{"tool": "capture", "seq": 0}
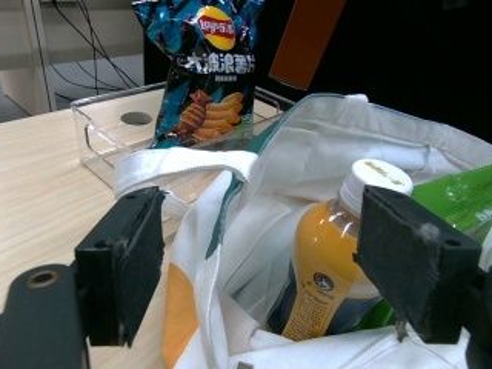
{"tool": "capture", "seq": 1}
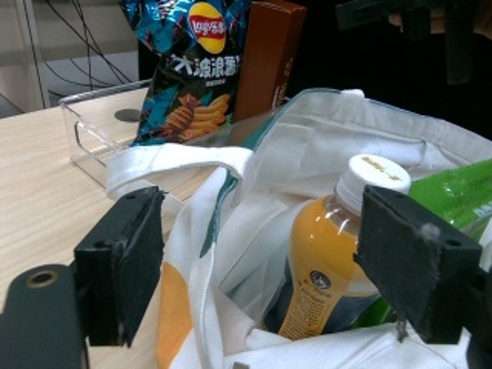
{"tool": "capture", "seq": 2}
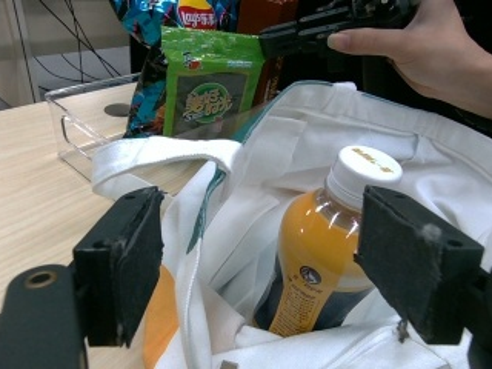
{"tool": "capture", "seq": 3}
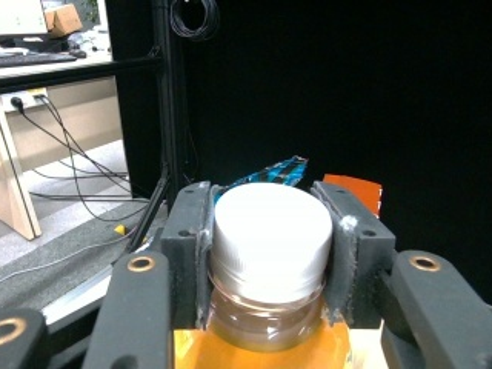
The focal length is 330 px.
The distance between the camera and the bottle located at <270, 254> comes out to 6.9cm.
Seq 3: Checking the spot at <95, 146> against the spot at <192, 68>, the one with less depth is the spot at <192, 68>.
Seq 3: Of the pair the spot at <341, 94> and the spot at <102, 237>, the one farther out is the spot at <102, 237>.
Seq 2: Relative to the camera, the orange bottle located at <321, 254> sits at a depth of 16.2cm.
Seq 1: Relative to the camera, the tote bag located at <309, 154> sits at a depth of 33.2cm.
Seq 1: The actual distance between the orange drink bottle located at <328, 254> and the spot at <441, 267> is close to 10.2cm.
